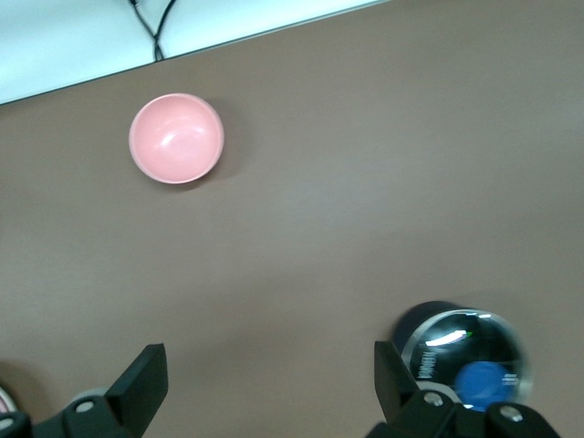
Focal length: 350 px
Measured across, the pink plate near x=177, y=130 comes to 14 centimetres.
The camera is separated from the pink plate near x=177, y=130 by 56 centimetres.
